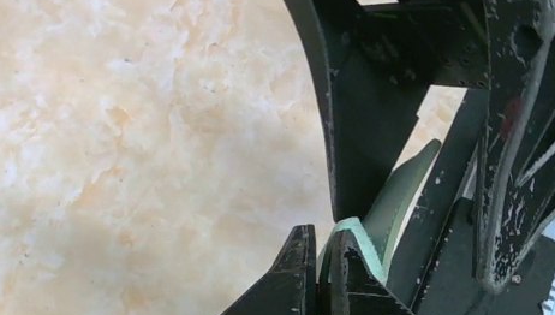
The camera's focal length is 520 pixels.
Question: How far is point x=64, y=15 from me, looking through this camera (cm)?
Answer: 50.9 centimetres.

Question: What's the distance from my viewpoint to point x=460, y=67 (cm)?
Answer: 21.0 centimetres.

Question: Give me the direct distance from point x=59, y=201 to point x=180, y=313. Give it in cm.
Answer: 13.6 centimetres.

Question: Checking: how far is point x=136, y=214 from my camera right now (cm)?
Answer: 44.6 centimetres.

Question: In terms of distance from the camera, does point x=292, y=7 exceed point x=297, y=183?
Answer: No.

Question: Tell me how far into the scene point x=180, y=313 sits, measured from the camera. Give it in cm.
Answer: 42.1 centimetres.

